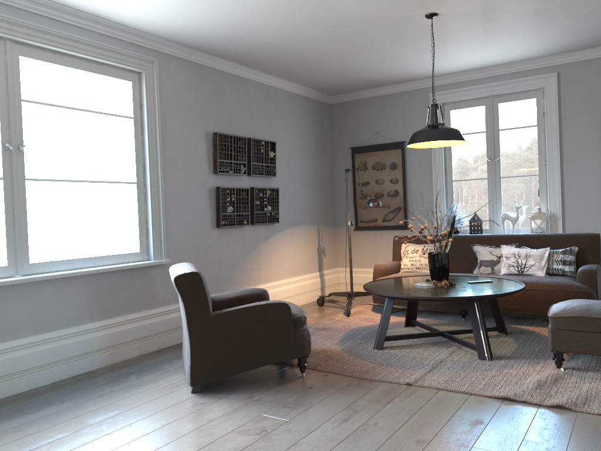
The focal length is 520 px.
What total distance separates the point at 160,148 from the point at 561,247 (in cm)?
399

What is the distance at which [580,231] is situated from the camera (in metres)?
5.65

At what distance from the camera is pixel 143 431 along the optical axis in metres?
2.80

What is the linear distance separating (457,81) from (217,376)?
184 inches

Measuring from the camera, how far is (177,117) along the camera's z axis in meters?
4.86

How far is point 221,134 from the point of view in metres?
5.27

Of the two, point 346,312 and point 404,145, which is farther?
point 404,145

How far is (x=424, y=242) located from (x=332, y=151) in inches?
80.4

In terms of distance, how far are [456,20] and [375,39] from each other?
75 cm

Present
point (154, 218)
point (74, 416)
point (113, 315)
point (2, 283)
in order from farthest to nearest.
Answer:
point (154, 218) > point (113, 315) > point (2, 283) > point (74, 416)

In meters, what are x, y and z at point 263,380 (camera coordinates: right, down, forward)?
(-0.26, 1.09, 3.58)

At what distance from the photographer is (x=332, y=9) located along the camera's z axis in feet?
13.5

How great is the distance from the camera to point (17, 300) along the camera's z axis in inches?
141

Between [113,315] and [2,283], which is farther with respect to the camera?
[113,315]

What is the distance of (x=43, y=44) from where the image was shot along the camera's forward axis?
376cm

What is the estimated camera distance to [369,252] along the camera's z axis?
7040 millimetres

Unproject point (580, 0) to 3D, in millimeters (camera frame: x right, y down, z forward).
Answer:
(2236, -1768, 4161)

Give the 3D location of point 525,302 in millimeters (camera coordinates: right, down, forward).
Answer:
(2039, 724, 4715)

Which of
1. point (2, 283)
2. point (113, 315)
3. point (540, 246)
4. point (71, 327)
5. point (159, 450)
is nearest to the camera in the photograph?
point (159, 450)

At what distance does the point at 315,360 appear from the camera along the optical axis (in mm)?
3954

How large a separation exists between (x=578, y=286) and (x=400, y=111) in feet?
10.4

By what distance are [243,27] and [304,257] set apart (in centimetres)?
308
